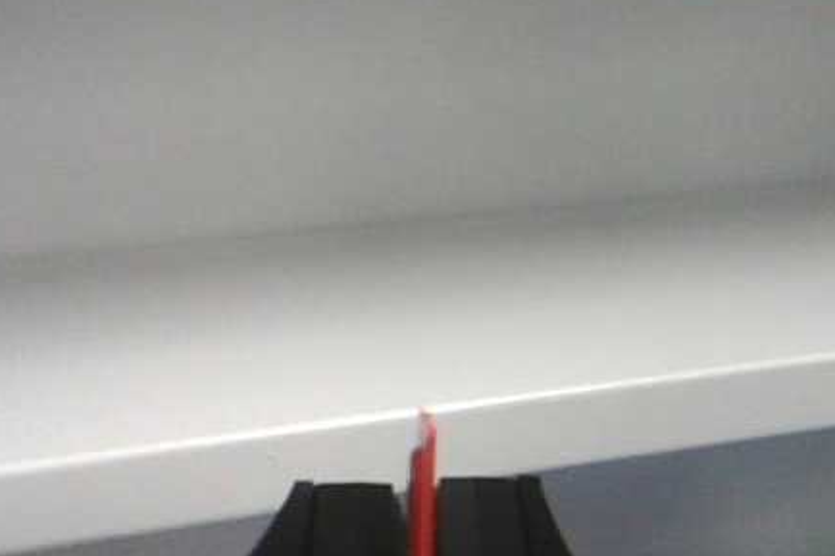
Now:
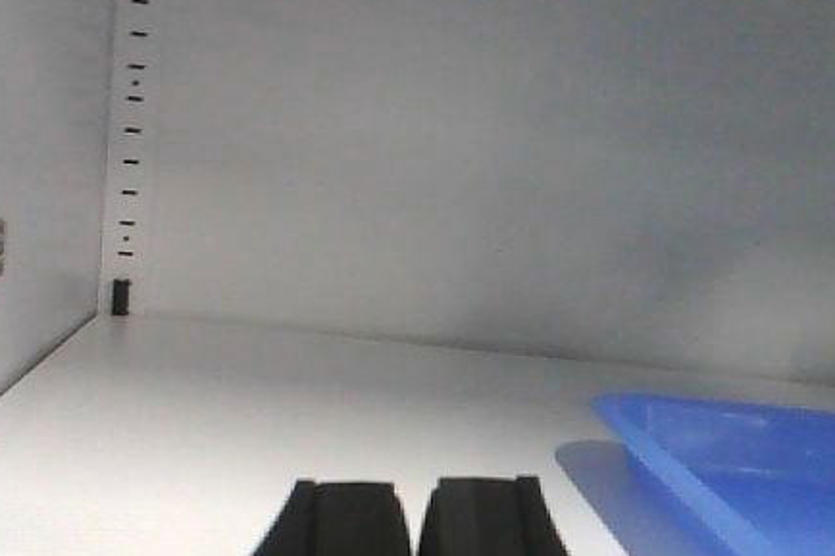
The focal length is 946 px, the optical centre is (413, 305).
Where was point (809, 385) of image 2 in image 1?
out of view
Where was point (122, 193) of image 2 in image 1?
out of view
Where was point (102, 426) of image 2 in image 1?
out of view
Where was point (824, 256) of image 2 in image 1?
[709, 469]
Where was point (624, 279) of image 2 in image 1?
hidden
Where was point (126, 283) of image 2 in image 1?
out of view
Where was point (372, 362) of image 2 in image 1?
out of view
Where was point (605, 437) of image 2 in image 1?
out of view
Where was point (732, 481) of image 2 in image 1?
out of view
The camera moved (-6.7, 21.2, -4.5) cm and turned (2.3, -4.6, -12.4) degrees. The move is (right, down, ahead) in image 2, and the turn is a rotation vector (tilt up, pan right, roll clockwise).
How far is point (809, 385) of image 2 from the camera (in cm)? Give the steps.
Match in image 1: out of view, so can't triangulate
Depth ≈ 65.4 cm
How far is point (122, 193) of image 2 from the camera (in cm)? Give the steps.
Match in image 1: out of view, so can't triangulate
Depth ≈ 59.2 cm
